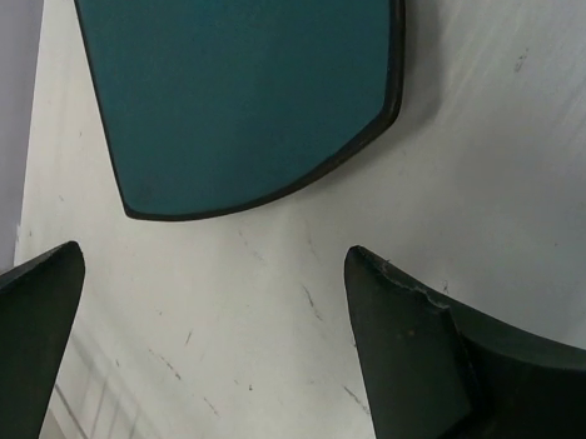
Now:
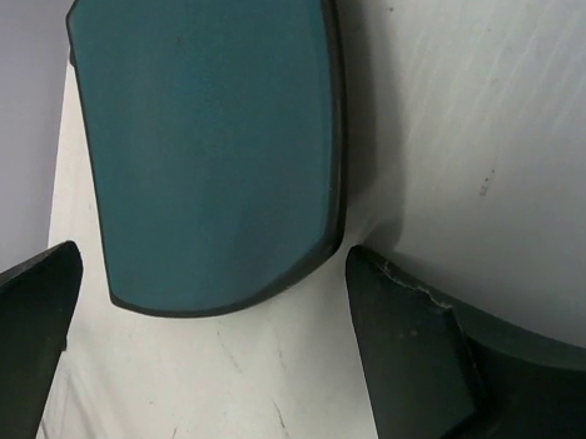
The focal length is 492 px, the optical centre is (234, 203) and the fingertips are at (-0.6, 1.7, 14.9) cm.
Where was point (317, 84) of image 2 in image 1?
out of view
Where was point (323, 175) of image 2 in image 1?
[380, 60]
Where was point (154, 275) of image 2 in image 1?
[175, 182]
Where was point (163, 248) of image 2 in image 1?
[185, 155]
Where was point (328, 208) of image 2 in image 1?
[385, 88]
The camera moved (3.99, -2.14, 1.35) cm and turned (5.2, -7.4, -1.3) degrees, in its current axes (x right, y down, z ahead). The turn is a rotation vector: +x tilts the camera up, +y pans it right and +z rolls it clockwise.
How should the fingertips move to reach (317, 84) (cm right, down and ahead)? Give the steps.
In image 1: out of view, so can't triangulate
Depth ~ 13.5 cm
Right of the camera = (x - centre x) * depth / focal length = (317 - 234) * 13.5 / 492 = 2.3 cm
Down from the camera = (y - centre y) * depth / focal length = (84 - 203) * 13.5 / 492 = -3.3 cm
From the fingertips = (right, down, depth) - fingertips = (2.3, -3.3, 13.5) - (-0.6, 1.7, 14.9) = (2.9, -5.0, -1.4) cm
Would closing now pinch that exact spot? no
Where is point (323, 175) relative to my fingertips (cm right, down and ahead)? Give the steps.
In image 1: (380, 60)
Lens distortion: small
Corrected for the turn = (380, 60) rotated by (-5.2, 7.4, 1.3) degrees = (451, 106)
Parallax in x = 451 - 323 = 128 px
Pixels from centre = 451 - 234 = 217 px
Depth = (focal length * move right - pixels from centre * move ahead) / parallax = (492 * 3.99 - 217 * 1.35) / 128 = (1963.08 - 292.95) / 128 = 1670.13 / 128 = 13.0 cm
Right of the camera = (x - centre x) * depth / focal length = (323 - 234) * 13.0 / 492 = 2.4 cm
Down from the camera = (y - centre y) * depth / focal length = (175 - 203) * 13.0 / 492 = -0.7 cm
From the fingertips = (right, down, depth) - fingertips = (2.4, -0.7, 13.0) - (-0.6, 1.7, 14.9) = (3.0, -2.4, -1.9) cm
Would closing now pinch that exact spot? no
